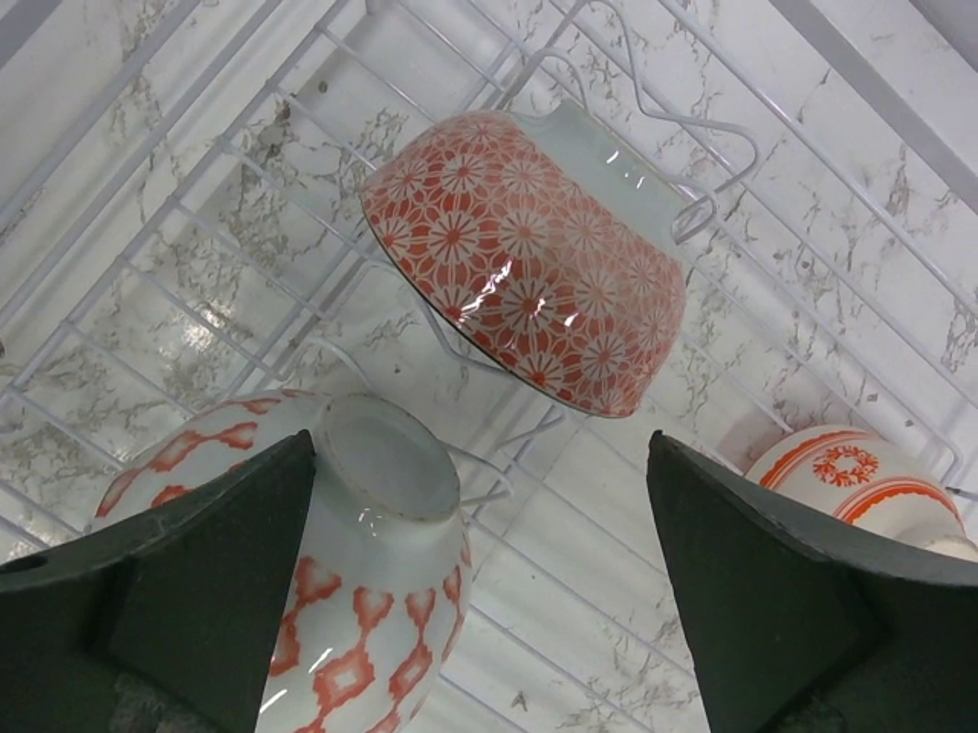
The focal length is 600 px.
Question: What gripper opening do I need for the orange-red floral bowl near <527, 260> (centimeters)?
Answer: 6.7 cm

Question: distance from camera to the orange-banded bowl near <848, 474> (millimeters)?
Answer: 248 mm

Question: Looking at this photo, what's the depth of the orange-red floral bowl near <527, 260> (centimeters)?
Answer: 14.7 cm

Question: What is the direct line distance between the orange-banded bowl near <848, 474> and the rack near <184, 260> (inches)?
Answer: 11.5 in

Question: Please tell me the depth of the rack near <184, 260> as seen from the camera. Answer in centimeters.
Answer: 24.7 cm

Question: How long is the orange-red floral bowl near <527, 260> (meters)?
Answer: 0.095 m

